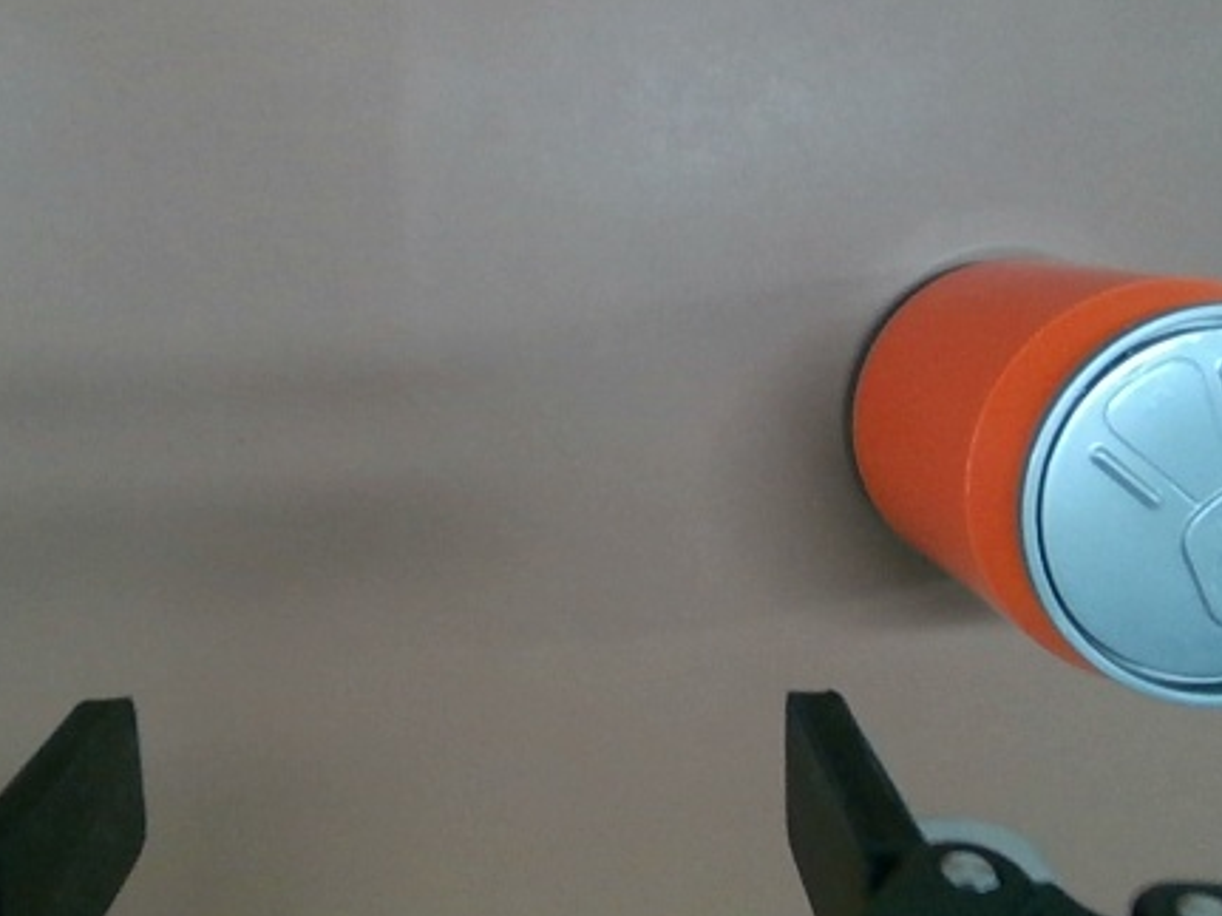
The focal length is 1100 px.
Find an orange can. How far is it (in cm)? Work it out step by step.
Position in the image: (1175, 475)
Endpoints: (1062, 657), (1212, 281)
Size in the image = √((1212 - 1062)² + (657 - 281)²) = 405 px
Actual size ≈ 16.6 cm
Distance from the camera = focal length · actual size / size in the image = 1100 · 16.6 / 405 = 45.1 cm
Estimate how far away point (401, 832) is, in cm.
65.7
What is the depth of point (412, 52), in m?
0.61
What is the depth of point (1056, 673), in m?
0.65
